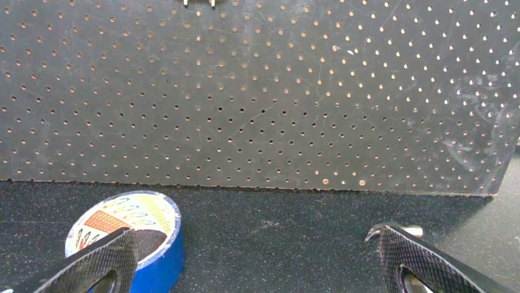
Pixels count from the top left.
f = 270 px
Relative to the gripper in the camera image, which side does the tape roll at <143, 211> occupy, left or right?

Left.

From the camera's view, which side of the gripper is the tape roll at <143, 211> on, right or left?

Left.

